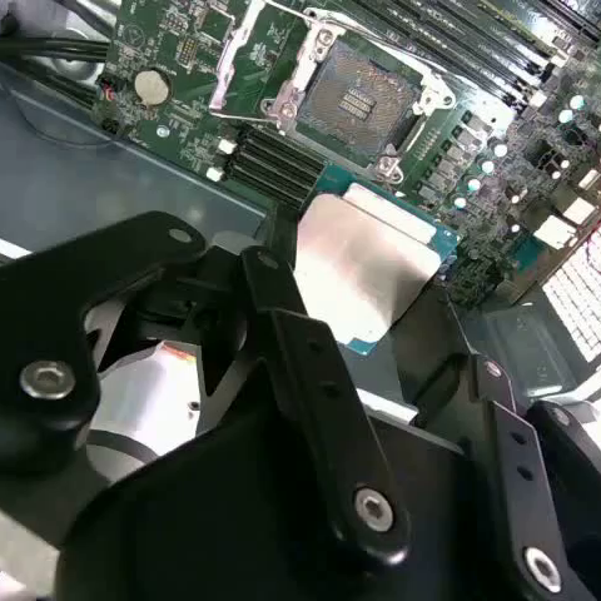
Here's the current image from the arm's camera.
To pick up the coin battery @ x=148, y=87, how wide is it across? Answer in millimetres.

21 mm

